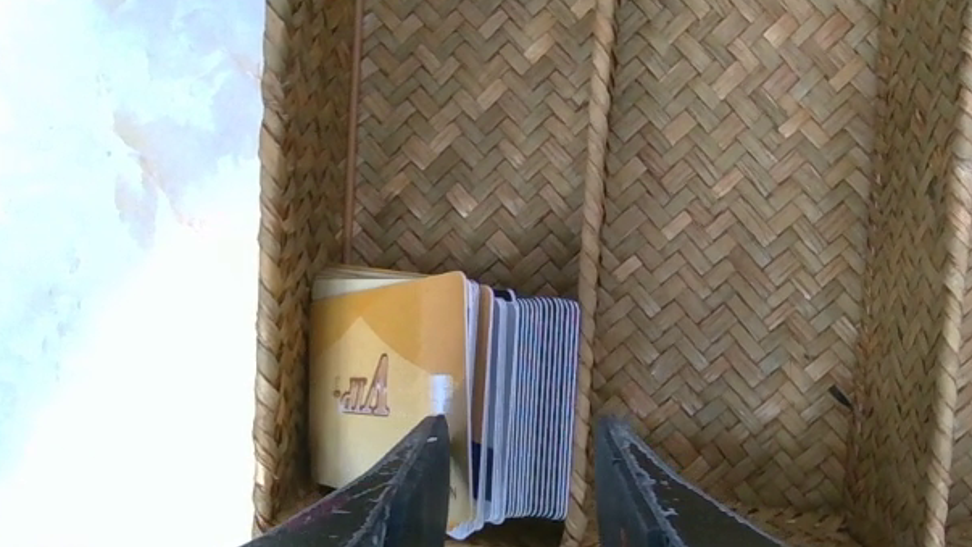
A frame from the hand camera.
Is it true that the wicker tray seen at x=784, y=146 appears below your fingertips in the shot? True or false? False.
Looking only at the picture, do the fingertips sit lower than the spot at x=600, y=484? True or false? False.
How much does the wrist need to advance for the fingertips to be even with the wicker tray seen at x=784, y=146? 11 centimeters or so.
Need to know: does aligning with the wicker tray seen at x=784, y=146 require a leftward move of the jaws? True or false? false
